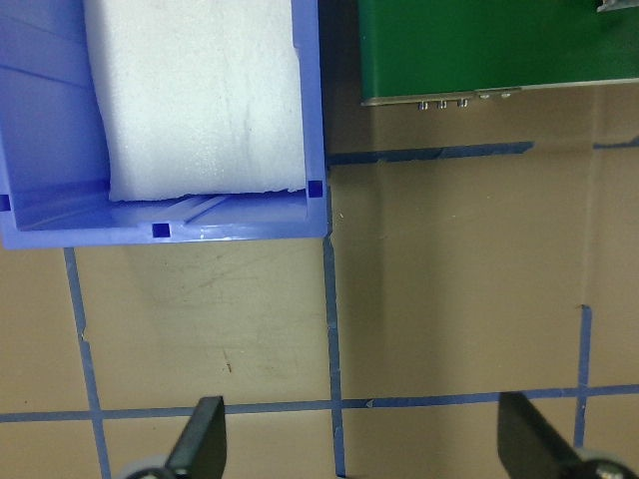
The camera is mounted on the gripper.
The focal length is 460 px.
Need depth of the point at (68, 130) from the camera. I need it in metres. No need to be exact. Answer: 0.34 metres.
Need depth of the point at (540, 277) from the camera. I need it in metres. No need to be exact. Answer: 0.43 metres.
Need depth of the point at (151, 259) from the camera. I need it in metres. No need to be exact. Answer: 0.43 metres.
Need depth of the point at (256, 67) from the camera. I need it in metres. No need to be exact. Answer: 0.36 metres.
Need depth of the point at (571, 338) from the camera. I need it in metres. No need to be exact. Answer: 0.44 metres.
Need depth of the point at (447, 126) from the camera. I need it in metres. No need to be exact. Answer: 0.40 metres.
